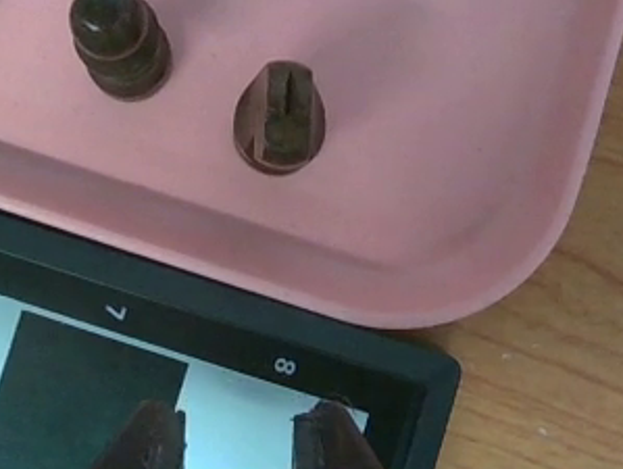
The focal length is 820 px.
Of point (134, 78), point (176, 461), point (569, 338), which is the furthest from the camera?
point (569, 338)

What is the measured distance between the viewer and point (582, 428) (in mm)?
168

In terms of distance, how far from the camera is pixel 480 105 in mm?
164

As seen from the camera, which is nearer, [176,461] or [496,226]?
[176,461]

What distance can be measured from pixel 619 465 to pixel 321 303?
69mm

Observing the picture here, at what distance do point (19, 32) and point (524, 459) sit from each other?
0.131 meters

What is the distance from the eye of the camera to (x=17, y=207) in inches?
5.71

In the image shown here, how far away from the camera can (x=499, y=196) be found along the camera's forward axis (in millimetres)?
164

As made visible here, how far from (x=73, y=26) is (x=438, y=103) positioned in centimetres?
7.5

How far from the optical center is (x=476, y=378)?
16.7 centimetres

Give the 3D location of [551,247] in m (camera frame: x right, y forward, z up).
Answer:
(0.043, 0.153, -0.002)

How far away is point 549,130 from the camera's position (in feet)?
0.533

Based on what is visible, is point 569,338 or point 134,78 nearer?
point 134,78

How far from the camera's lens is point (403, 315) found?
0.494 ft

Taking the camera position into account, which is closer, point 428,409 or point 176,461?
point 176,461

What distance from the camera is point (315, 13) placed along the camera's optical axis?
16.1cm

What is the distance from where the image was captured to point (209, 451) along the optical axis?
0.483 feet

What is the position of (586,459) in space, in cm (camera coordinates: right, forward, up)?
(5.3, 16.9, -4.3)

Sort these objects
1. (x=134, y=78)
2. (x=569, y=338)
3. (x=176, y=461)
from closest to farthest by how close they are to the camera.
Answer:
(x=176, y=461), (x=134, y=78), (x=569, y=338)

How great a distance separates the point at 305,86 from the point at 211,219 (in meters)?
0.043

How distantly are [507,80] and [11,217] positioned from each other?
99 millimetres

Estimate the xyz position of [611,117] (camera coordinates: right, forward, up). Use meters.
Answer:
(0.060, 0.168, 0.024)
